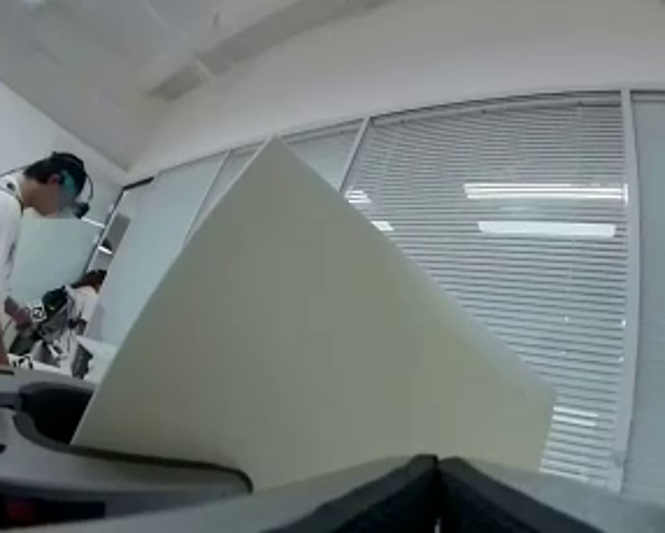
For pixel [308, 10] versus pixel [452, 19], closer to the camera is pixel [452, 19].
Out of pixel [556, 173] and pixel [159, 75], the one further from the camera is pixel [159, 75].
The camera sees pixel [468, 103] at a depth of 1.17 metres.
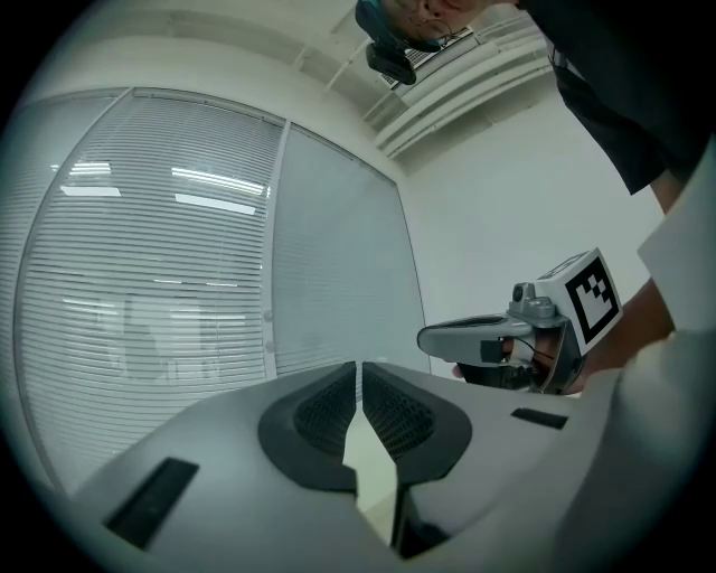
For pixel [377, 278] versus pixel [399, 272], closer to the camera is pixel [377, 278].
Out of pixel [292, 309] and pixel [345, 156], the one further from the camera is pixel [345, 156].
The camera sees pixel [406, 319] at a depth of 1.07 metres.
